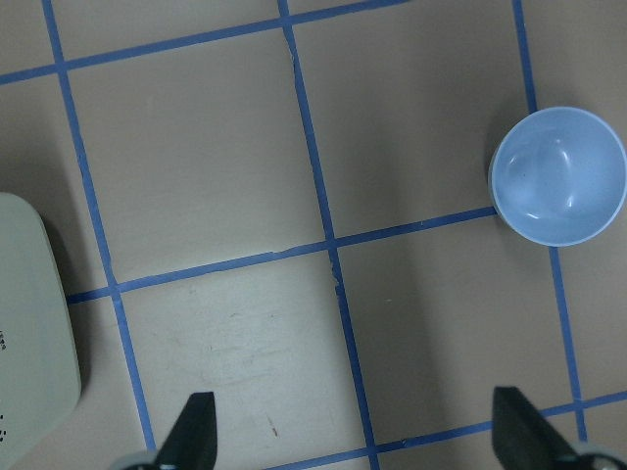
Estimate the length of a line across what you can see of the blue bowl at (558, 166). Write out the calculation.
True span ≈ 13.2 cm
Opposite edges: (518, 232), (602, 120)
Span in the image = √((602 − 518)² + (232 − 120)²) = 140 px
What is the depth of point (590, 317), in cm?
50.8
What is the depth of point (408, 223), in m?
0.495
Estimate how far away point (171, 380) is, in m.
0.502
